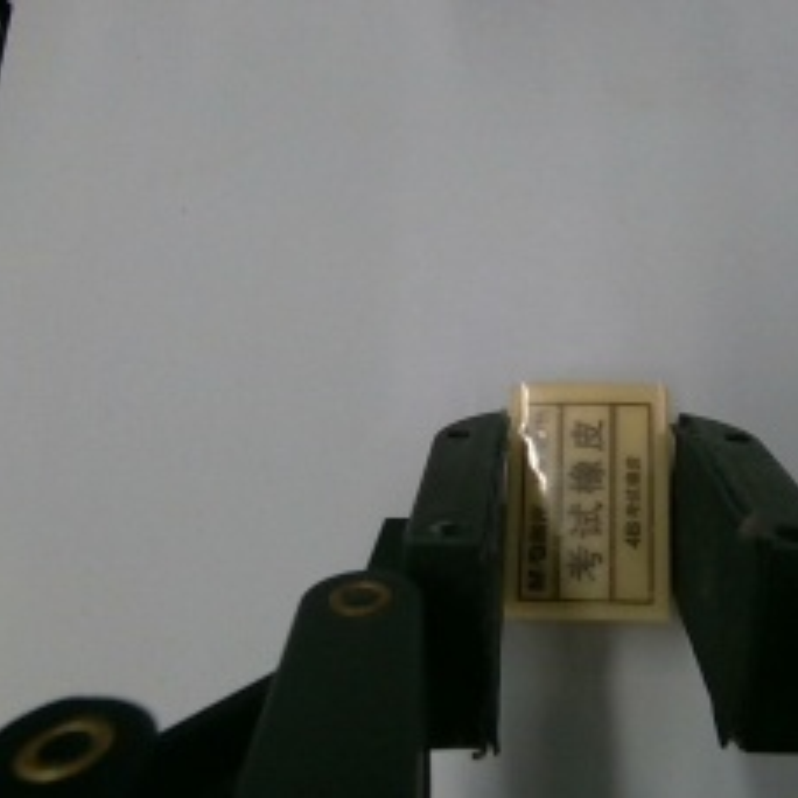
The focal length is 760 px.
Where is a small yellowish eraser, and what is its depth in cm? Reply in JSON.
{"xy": [589, 446], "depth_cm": 8.9}
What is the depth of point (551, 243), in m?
0.130
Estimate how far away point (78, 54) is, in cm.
15.3
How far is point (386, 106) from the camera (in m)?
0.141
